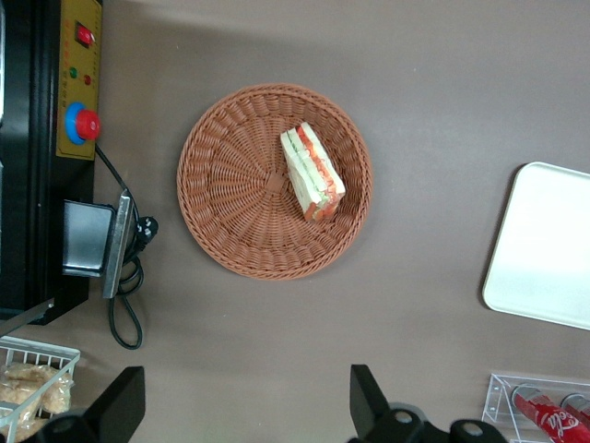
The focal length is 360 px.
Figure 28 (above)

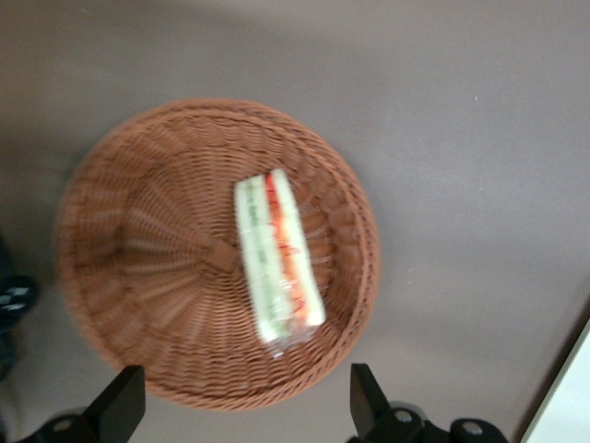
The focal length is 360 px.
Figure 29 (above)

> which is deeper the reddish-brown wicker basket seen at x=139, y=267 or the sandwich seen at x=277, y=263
the reddish-brown wicker basket
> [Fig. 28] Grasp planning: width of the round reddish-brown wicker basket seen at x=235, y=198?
29.1 cm
